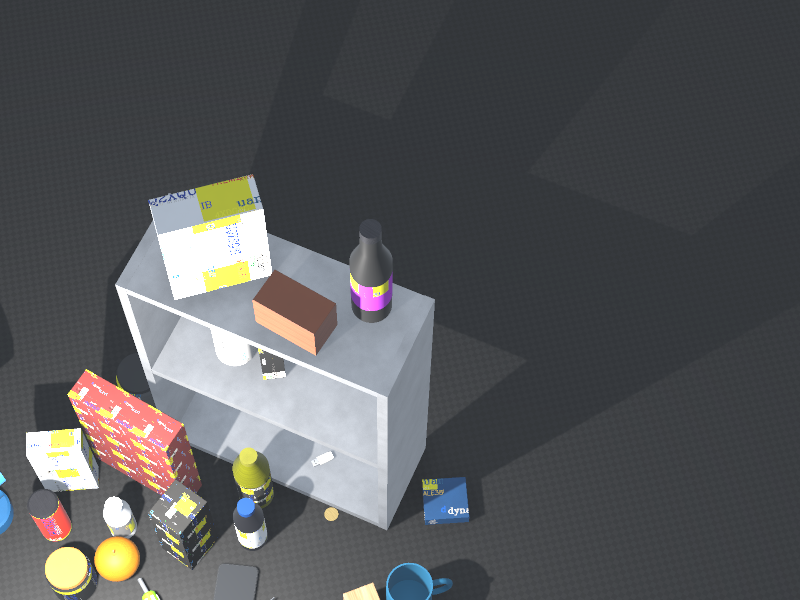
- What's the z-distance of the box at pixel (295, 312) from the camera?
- Maybe 2.28 m.
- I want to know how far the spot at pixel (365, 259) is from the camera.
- It's 2.21 m away.
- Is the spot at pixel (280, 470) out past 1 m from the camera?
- Yes
